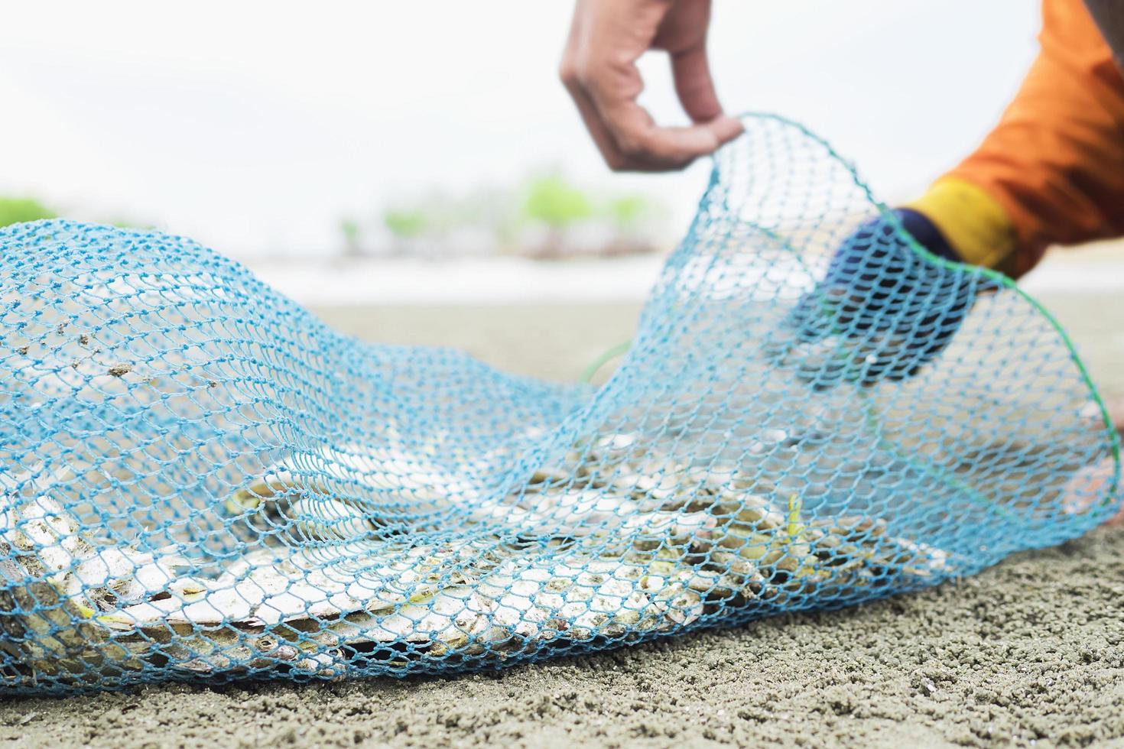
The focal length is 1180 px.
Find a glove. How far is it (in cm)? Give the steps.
Location: (881, 304)
Edges: (798, 374), (951, 246)
Size in pixels = √((951 − 798)² + (374 − 246)²) = 199 px
Physical size ≈ 13.5 cm
Distance from the camera = focal length × physical size ÷ size in pixels = 1180 × 13.5 ÷ 199 = 80.1 cm
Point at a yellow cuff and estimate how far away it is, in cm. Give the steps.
Location: (968, 220)
Edges: (930, 188), (1008, 255)
Size in pixels = √((1008 − 930)² + (255 − 188)²) = 103 px
Physical size ≈ 7.7 cm
Distance from the camera = focal length × physical size ÷ size in pixels = 1180 × 7.7 ÷ 103 = 88.2 cm
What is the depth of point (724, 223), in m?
0.78
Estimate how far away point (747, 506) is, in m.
0.66
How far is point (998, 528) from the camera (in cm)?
72.7
